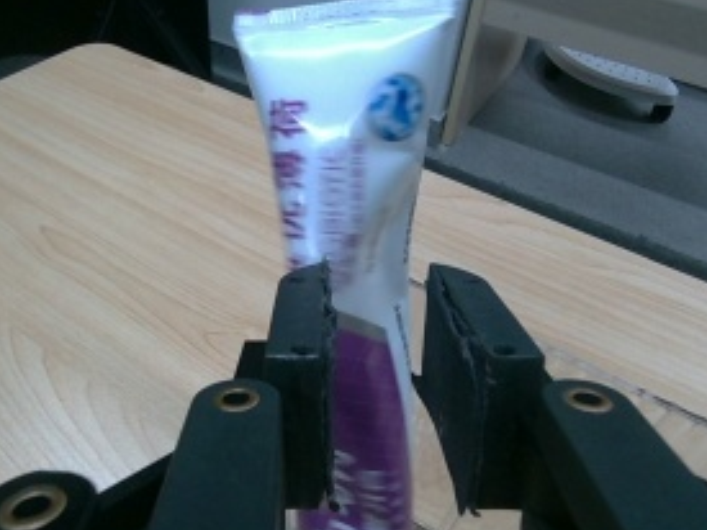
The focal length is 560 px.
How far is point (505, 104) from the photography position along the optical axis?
1.664m

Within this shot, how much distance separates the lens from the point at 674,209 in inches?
54.16

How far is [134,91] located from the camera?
0.420 m

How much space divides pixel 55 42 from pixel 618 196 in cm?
148.8

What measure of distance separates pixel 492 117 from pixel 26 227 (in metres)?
1.475

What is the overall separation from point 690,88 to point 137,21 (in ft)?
5.477

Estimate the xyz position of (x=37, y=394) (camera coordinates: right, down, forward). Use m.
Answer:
(-0.138, 0.057, 0.237)

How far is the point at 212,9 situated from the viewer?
160.3 cm

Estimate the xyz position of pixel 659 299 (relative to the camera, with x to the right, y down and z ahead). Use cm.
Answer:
(16.8, 1.9, 31.3)

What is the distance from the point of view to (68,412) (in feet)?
0.763

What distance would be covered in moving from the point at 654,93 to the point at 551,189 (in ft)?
1.691

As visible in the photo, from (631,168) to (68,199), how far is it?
1.474 metres

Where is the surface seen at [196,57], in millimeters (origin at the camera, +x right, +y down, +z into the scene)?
(-423, -556, 1492)

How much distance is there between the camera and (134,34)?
136.3 centimetres

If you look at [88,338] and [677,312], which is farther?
[677,312]

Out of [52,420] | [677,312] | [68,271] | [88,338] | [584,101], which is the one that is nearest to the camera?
[52,420]

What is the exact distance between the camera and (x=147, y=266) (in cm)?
29.5

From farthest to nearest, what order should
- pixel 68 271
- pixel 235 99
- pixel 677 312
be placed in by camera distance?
pixel 235 99
pixel 677 312
pixel 68 271

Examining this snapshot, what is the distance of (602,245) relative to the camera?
33.9cm

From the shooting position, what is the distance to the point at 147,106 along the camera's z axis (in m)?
0.406

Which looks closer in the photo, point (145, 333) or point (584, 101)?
point (145, 333)

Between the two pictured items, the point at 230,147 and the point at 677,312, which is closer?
the point at 677,312

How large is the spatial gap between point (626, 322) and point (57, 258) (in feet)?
0.998
